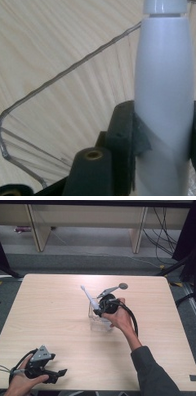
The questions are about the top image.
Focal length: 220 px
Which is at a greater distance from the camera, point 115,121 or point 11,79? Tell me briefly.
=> I think point 11,79.
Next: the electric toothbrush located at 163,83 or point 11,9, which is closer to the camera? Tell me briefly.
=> the electric toothbrush located at 163,83
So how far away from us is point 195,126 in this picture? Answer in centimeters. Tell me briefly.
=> I'd estimate 8.4 cm.
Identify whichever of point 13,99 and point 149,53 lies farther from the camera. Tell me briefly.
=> Point 13,99 sits farther back.
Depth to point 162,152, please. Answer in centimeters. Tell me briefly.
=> 8.5 cm, roughly.
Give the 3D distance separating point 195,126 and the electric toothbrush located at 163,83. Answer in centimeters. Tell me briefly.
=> Looks like 2.3 cm.
